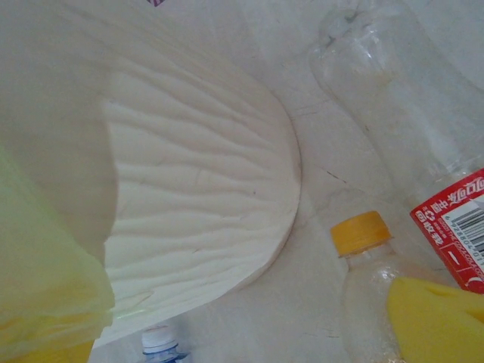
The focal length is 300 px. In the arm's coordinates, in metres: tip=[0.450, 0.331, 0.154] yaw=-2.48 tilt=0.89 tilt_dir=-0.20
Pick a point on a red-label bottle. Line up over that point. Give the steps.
Red-label bottle: at (454, 227)
Where the gripper would land: (352, 267)
Gap right in the picture: about 0.051 m
Gap up in the picture: about 0.021 m
Picture right, in the arm's axes = (cos(yaw), sin(yaw)) = (cos(-2.48), sin(-2.48)) = (-0.789, -0.614)
Picture up, in the arm's axes = (-sin(yaw), cos(yaw)) = (0.614, -0.789)
Move = gap right * picture right + gap up * picture up = 0.051 * (-0.789, -0.614) + 0.021 * (0.614, -0.789) = (-0.027, -0.048) m
Target = tip + move = (0.450, 0.331) + (-0.027, -0.048) = (0.423, 0.283) m
Distance to move = sqrt((-0.027)^2 + (-0.048)^2) = 0.055 m
Lined up already (within 0.02 m)? 0.055 >= 0.02, so no
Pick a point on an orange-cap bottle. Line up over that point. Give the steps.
Orange-cap bottle: at (362, 233)
Where the gripper would land: (352, 267)
Gap right in the picture: about 0.008 m
Gap up in the picture: about 0.019 m
Picture right, in the arm's axes = (cos(yaw), sin(yaw)) = (cos(-2.48), sin(-2.48)) = (-0.789, -0.614)
Picture up, in the arm's axes = (-sin(yaw), cos(yaw)) = (0.614, -0.789)
Move = gap right * picture right + gap up * picture up = 0.008 * (-0.789, -0.614) + 0.019 * (0.614, -0.789) = (0.005, -0.020) m
Target = tip + move = (0.450, 0.331) + (0.005, -0.020) = (0.455, 0.311) m
Distance to move = sqrt(0.005^2 + (-0.020)^2) = 0.021 m
Lined up already (within 0.02 m)? 0.021 >= 0.02, so no
